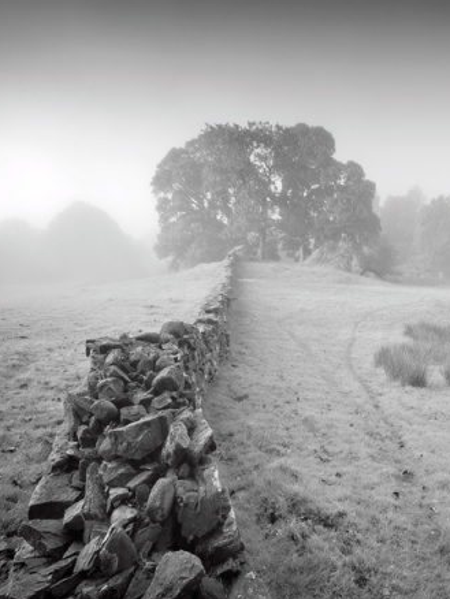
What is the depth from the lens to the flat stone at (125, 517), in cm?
254.6
